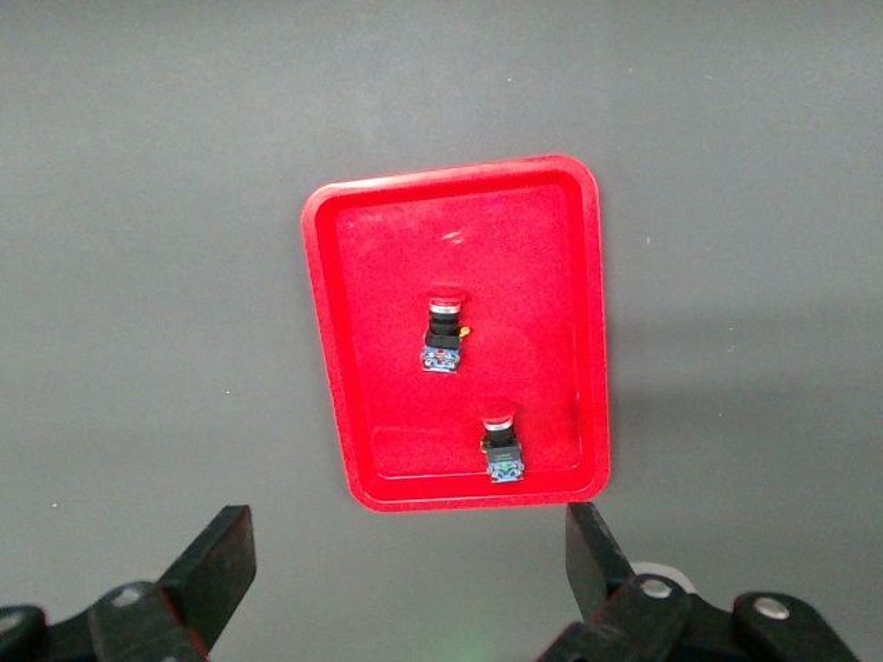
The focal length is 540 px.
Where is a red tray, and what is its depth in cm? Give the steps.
Pixel: (504, 235)
Edges: (445, 170), (488, 505)
Apparent size = √((488 - 445)² + (505 - 170)²) = 338 px
True size ≈ 33.2 cm
Depth = focal length · true size / apparent size = 540 · 33.2 / 338 = 53.0 cm
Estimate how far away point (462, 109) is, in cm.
47.3
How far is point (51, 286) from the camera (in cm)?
55.5
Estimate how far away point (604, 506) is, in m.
0.559
